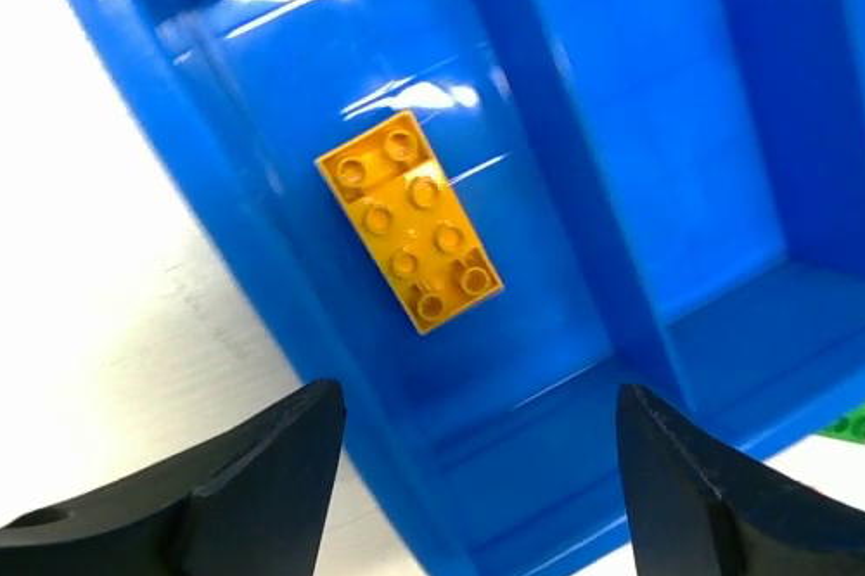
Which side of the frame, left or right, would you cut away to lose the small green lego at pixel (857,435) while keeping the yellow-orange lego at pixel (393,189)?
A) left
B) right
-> B
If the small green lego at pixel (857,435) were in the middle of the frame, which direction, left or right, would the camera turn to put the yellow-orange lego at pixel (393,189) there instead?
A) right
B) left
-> B
